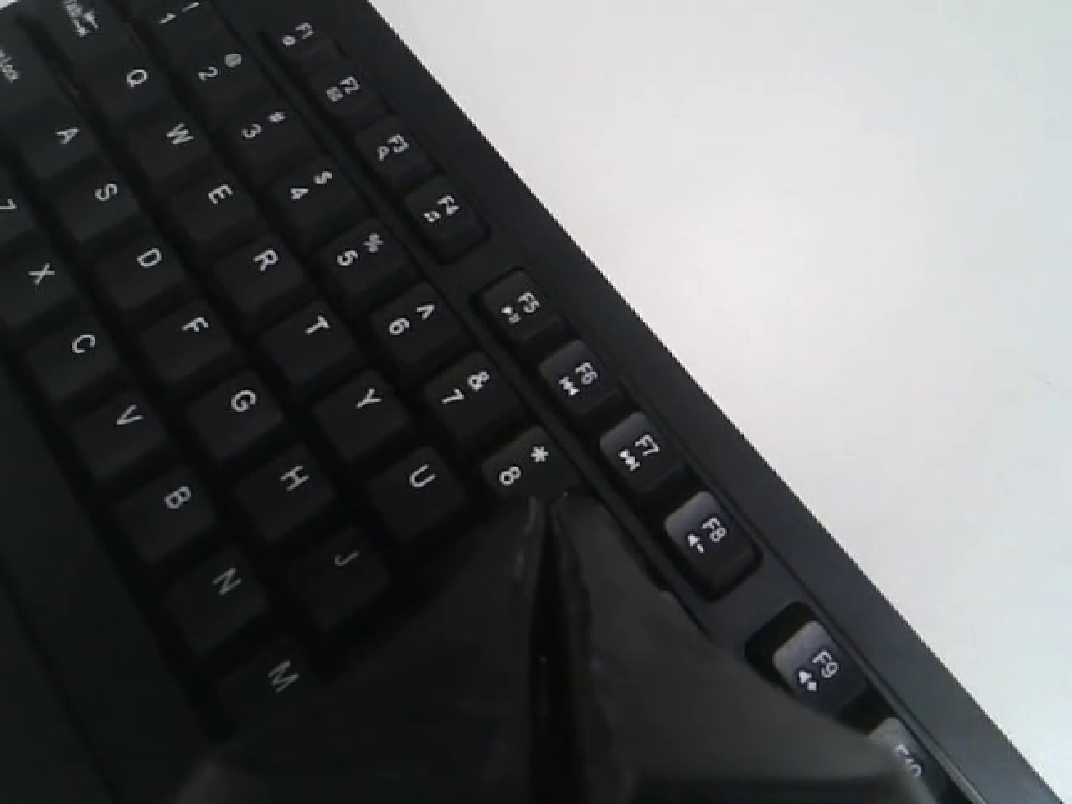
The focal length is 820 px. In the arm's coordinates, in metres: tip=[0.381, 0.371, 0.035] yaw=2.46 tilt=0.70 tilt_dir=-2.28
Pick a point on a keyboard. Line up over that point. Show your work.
Keyboard: at (304, 335)
Where the gripper would land: (536, 610)
Offset right in the image ≈ -0.047 m
Offset up in the image ≈ 0.051 m
Image right, in the arm's axes = (cos(yaw), sin(yaw)) = (cos(2.46), sin(2.46)) = (-0.777, 0.630)
Image up, in the arm's axes = (-sin(yaw), cos(yaw)) = (-0.630, -0.777)
Move = offset right × image right + offset up × image up = -0.047 × (-0.777, 0.630) + 0.051 × (-0.630, -0.777) = (0.004, -0.069) m
Target = tip + move = (0.381, 0.371) + (0.004, -0.069) = (0.385, 0.302) m
Length of the move = √(0.004² + (-0.069)²) = 0.069 m
Lined up before the move (within 0.02 m)? 0.069 ≥ 0.02, so no
